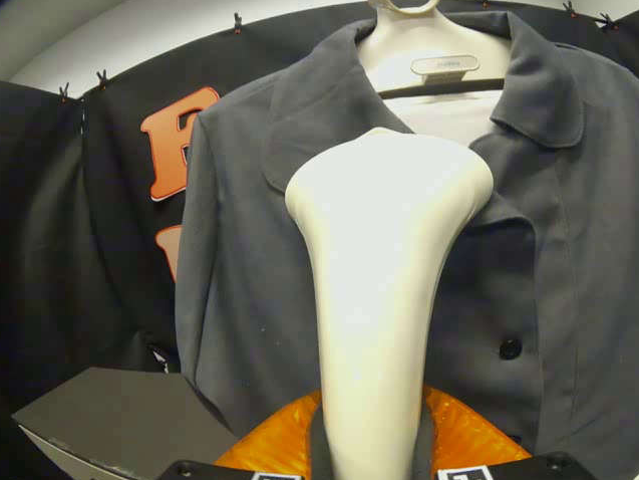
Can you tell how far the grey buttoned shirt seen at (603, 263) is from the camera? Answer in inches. Around 6.3 in.
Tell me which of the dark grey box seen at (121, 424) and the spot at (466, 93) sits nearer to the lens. I'd say the spot at (466, 93).
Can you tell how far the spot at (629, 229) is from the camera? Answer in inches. 6.1 in from the camera.
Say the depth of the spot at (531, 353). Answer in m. The camera is 0.167 m from the spot at (531, 353).
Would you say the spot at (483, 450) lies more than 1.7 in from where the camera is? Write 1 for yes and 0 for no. 1
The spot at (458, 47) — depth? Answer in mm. Approximately 203 mm.
